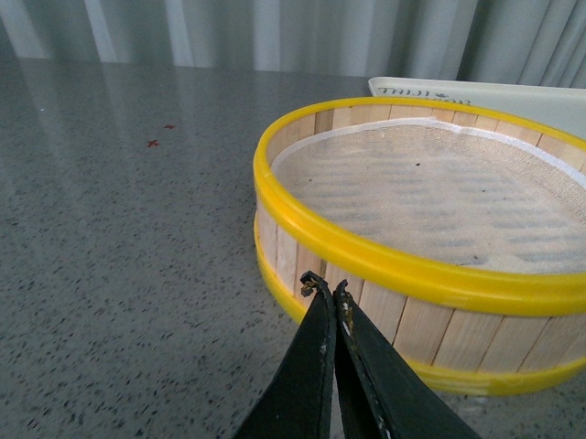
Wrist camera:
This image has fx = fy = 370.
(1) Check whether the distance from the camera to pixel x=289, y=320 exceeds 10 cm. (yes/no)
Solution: Yes
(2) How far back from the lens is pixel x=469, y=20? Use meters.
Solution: Approximately 0.599 m
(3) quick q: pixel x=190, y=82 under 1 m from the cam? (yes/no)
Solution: Yes
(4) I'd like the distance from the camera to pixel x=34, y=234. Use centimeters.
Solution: Approximately 24.5 cm
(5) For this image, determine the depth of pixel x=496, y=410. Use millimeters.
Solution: Approximately 157 mm
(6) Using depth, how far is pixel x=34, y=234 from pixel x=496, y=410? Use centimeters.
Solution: Approximately 28.7 cm
